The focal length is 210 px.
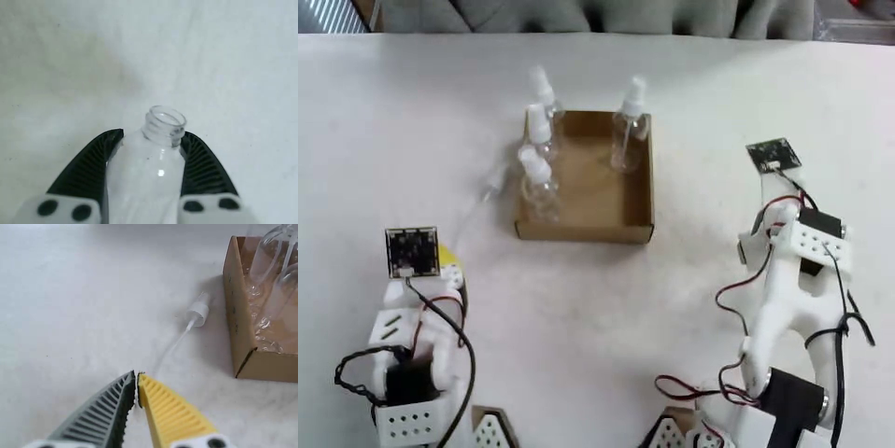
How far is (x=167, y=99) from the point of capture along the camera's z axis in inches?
6.57

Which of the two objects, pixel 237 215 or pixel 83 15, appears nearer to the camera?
pixel 237 215

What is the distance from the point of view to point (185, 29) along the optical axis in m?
0.156

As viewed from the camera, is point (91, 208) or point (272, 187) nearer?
point (91, 208)

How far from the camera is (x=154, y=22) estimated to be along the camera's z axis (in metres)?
0.152

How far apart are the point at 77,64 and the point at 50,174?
0.091 metres

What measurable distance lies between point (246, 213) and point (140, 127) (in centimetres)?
10.8

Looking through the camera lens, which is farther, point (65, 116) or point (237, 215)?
point (65, 116)

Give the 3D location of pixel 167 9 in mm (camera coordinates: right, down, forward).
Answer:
(10, -73, 151)

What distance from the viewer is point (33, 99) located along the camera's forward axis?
0.155m

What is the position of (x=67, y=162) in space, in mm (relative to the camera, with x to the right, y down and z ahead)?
(-69, 40, 168)

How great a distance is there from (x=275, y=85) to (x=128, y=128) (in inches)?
4.97

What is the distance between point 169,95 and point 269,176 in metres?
0.123

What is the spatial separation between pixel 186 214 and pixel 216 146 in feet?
0.383

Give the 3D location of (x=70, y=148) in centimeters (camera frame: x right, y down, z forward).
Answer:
(-6.6, 2.9, 16.6)

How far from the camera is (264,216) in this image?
0.667ft

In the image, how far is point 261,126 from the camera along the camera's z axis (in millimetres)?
182

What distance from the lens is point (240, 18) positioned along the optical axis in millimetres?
159

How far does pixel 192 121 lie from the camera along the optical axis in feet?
0.572

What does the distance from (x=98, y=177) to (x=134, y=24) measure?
10.9cm

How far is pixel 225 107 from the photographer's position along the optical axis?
174mm
